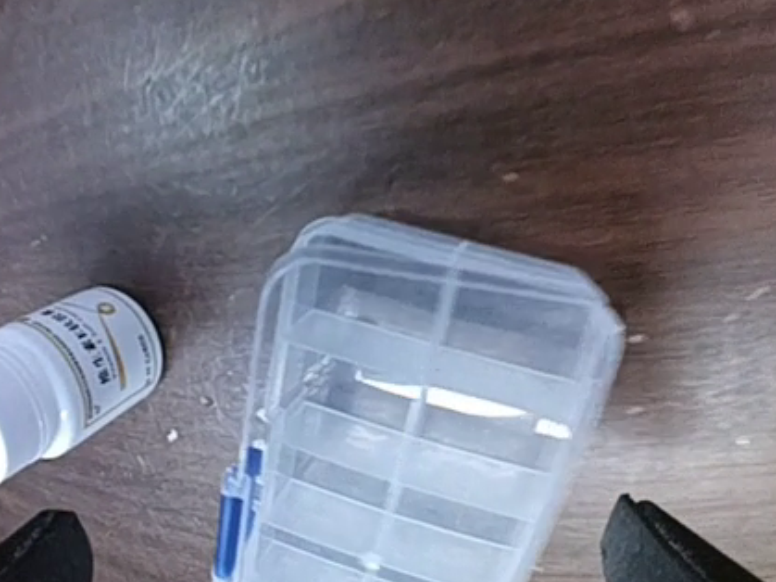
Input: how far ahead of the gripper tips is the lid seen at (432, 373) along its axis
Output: 0.050 meters.
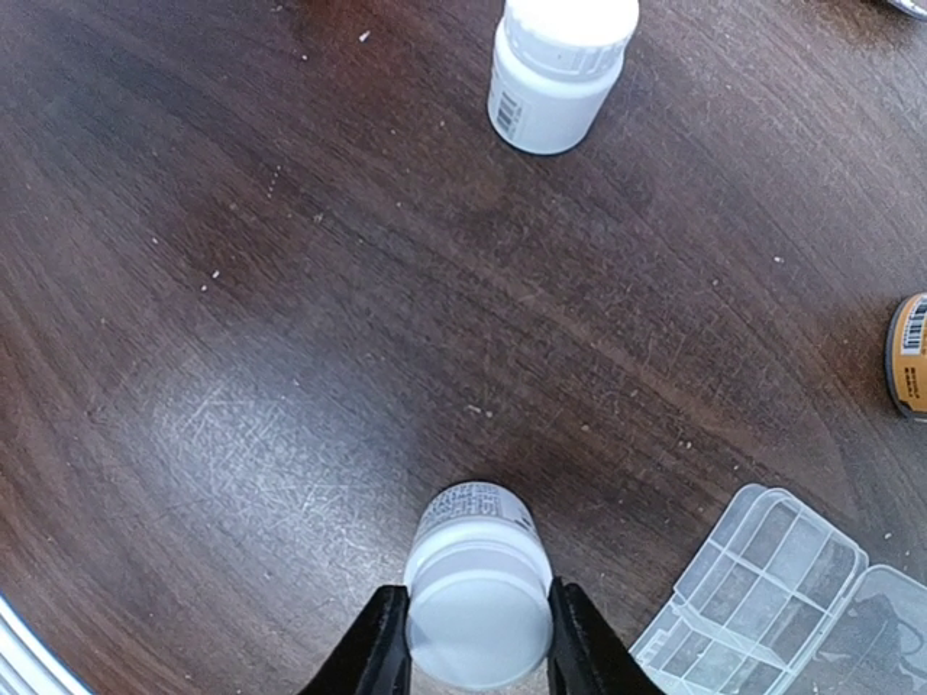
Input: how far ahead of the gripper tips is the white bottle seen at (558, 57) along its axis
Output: 0.046 meters.
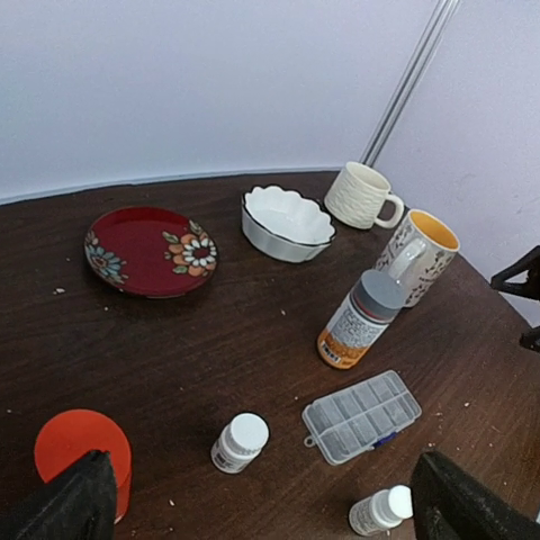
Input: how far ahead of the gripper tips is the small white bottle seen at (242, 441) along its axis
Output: 0.120 meters.
